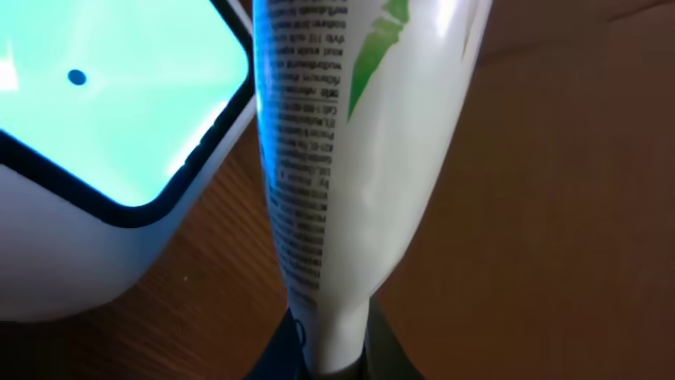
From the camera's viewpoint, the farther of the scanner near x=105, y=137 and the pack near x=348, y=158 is the scanner.
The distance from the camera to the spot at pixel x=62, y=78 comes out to 8.8 centimetres.
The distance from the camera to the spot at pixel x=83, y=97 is 9.2 centimetres.
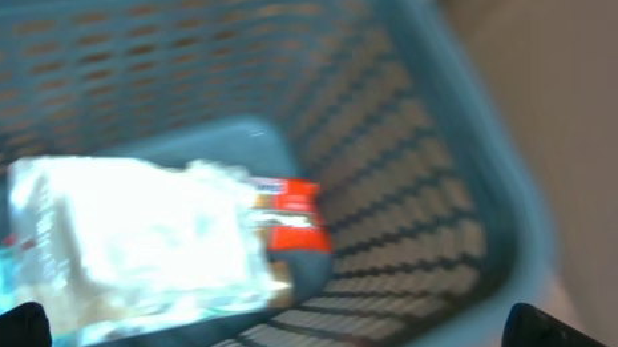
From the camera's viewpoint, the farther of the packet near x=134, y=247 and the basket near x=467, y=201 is the packet.
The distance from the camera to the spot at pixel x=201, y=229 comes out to 42.8 centimetres.
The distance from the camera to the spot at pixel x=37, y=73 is 30.4 centimetres.
